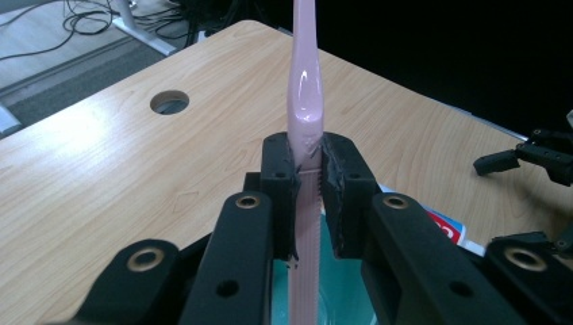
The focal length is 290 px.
(1) Give an estimate of the distance between the pink toothbrush @ [304, 88] and the spot at pixel [56, 259].
Solution: About 27.2 cm.
(2) Please tell me the depth of the pink toothbrush @ [304, 88] as seen from the camera.
Solution: It's about 10.0 cm away.
(3) What depth does the camera see the spot at pixel [69, 37] at?
Solution: Depth: 145.7 cm.
